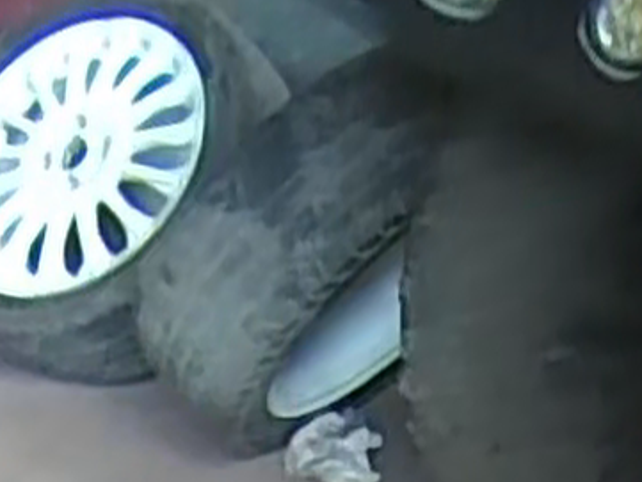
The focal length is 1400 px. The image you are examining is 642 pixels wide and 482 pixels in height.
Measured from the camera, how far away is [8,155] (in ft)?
7.69

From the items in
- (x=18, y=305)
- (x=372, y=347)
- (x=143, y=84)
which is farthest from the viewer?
(x=143, y=84)

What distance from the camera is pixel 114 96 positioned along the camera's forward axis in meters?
2.32

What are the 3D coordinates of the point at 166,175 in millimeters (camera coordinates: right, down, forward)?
(-231, -98, 2123)

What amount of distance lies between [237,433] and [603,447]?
498mm

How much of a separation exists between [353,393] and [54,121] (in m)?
0.83

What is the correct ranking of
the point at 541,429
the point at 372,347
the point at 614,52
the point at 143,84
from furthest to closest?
the point at 143,84 > the point at 372,347 > the point at 541,429 > the point at 614,52

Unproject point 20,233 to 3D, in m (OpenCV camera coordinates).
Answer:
(-0.487, -0.011, 2.314)

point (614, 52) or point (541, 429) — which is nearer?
point (614, 52)

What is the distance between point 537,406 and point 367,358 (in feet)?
1.37

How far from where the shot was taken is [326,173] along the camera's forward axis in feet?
4.98

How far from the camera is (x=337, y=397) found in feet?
5.90

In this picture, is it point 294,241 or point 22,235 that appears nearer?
point 294,241

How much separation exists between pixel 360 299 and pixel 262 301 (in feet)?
0.45

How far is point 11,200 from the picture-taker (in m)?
2.30

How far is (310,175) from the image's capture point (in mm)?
1536

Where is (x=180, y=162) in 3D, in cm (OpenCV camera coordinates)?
(-21.2, -11.8, 213.9)

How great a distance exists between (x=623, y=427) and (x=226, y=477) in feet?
1.79

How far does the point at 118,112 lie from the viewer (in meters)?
2.29

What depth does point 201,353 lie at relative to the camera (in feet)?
5.29

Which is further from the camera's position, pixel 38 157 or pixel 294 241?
pixel 38 157

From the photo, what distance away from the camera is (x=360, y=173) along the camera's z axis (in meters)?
1.47

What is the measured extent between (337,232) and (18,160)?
97.1 cm
